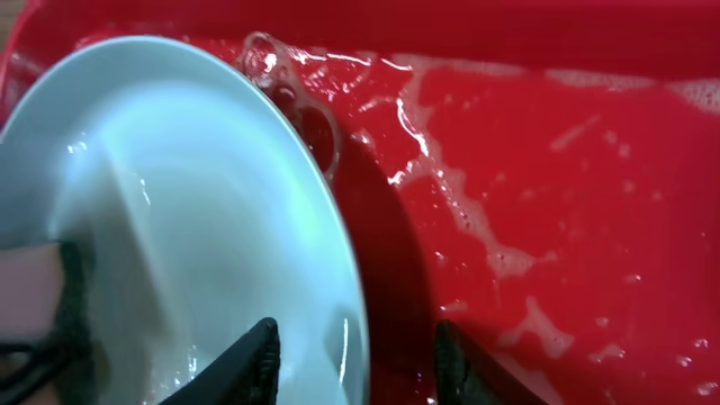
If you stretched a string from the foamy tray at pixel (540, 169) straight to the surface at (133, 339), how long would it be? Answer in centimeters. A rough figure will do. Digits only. 15
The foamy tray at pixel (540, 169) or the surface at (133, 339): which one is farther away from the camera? surface at (133, 339)
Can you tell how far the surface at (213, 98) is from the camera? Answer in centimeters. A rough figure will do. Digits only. 11
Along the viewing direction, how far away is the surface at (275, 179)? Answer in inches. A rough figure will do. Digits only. 4
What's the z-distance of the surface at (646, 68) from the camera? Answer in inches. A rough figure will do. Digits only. 3
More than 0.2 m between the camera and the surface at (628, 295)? No.
